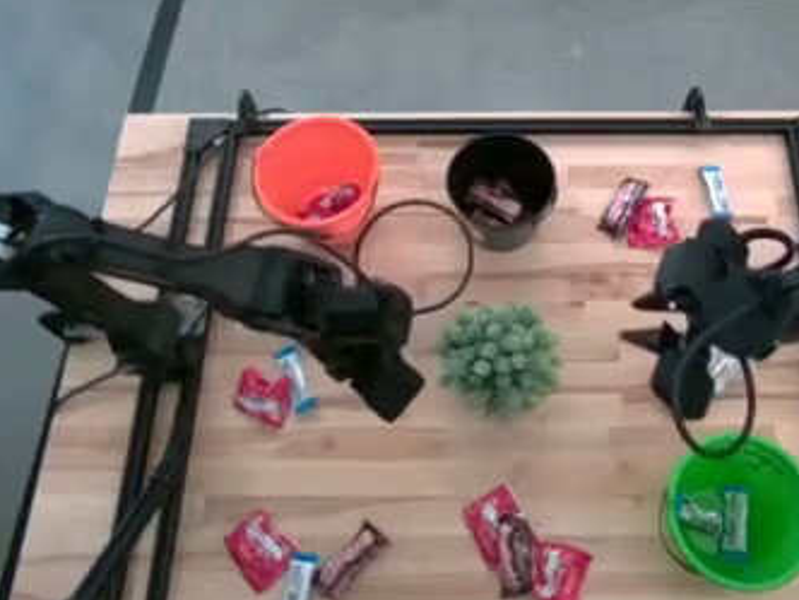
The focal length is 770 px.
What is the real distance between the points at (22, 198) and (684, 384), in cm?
60.0
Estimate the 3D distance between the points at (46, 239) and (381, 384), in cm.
34.4
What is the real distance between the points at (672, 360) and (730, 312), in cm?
9.1
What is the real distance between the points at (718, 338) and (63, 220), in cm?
57.1
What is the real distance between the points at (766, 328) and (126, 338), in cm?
70.2
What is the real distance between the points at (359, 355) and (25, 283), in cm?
32.0
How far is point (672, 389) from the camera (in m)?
0.621
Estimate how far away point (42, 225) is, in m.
0.655
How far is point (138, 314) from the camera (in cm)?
88.2
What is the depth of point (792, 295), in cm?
53.1
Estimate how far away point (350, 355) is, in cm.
81.0
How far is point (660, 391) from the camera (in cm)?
62.9
